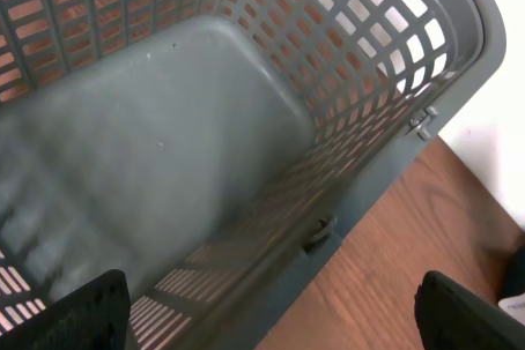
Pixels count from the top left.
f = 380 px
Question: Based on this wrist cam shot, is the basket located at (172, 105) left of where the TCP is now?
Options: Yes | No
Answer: Yes

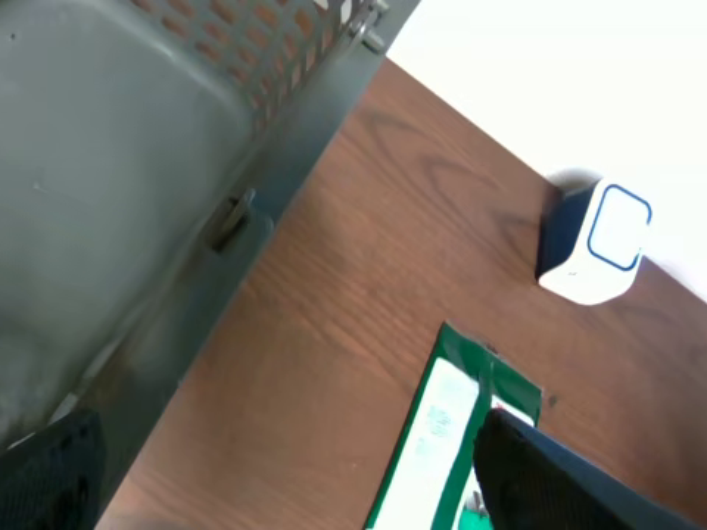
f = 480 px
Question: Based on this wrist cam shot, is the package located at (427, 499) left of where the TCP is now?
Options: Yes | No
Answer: No

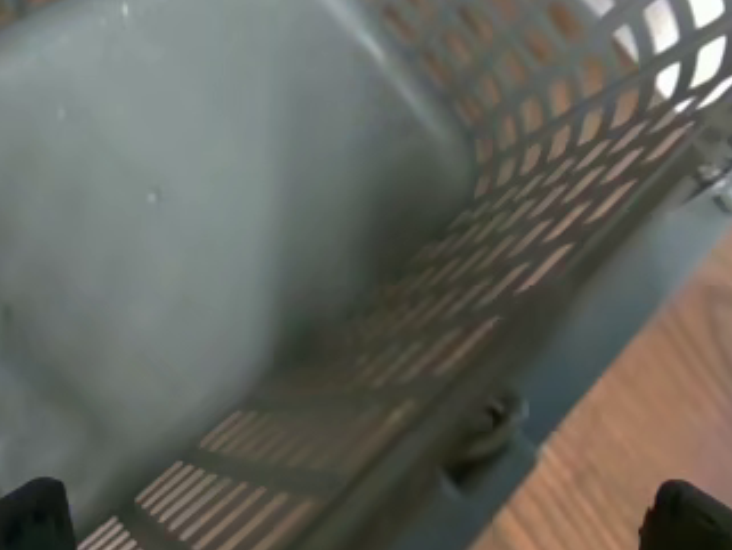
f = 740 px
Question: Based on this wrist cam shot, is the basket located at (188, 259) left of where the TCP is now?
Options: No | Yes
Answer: Yes

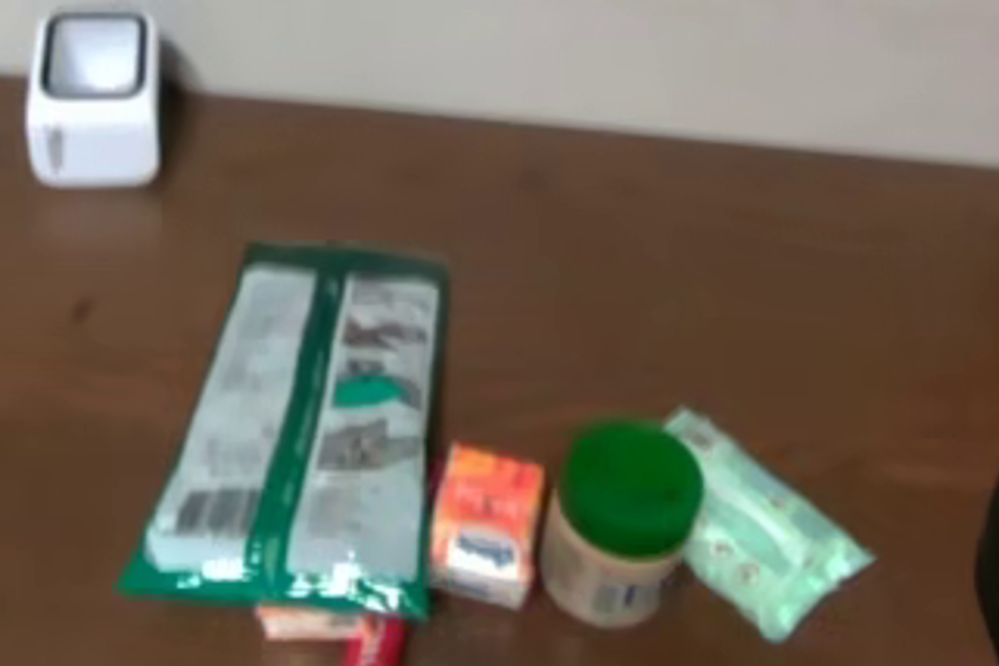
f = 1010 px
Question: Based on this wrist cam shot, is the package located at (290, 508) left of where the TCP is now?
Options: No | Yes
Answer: Yes

